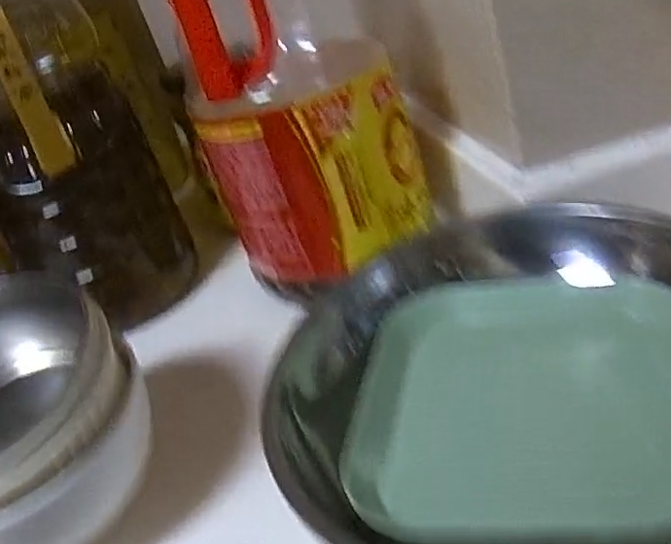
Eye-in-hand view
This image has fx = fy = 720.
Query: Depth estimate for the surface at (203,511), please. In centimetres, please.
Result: 30.0
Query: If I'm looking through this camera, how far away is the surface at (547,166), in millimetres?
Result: 364
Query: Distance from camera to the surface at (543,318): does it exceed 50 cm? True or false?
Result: False.
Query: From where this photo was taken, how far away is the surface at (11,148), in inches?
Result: 15.4
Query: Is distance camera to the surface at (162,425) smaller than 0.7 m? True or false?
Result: True.
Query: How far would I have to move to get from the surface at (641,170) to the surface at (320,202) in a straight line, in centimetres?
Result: 17.4
